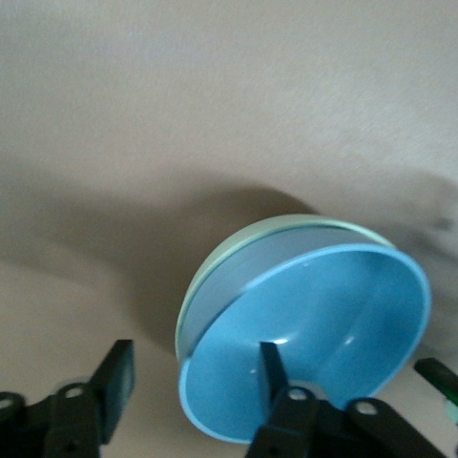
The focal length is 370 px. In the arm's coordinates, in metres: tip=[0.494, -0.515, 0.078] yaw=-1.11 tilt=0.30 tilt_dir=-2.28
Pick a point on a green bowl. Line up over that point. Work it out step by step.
Green bowl: pixel (218, 256)
Spot straight below the gripper: (187, 285)
Error right in the picture ≈ 0.015 m
Error up in the picture ≈ 0.043 m
Picture right, in the arm's axes = (cos(yaw), sin(yaw)) = (cos(-1.11), sin(-1.11)) = (0.445, -0.896)
Picture up, in the arm's axes = (-sin(yaw), cos(yaw)) = (0.896, 0.445)
Move = error right * picture right + error up * picture up = 0.015 * (0.445, -0.896) + 0.043 * (0.896, 0.445) = (0.045, 0.006) m
Goal = tip + move = (0.494, -0.515) + (0.045, 0.006) = (0.539, -0.509) m
Distance to move = sqrt(0.045^2 + 0.006^2) = 0.045 m
Already lined up (within 0.02 m)? 0.045 >= 0.02, so no
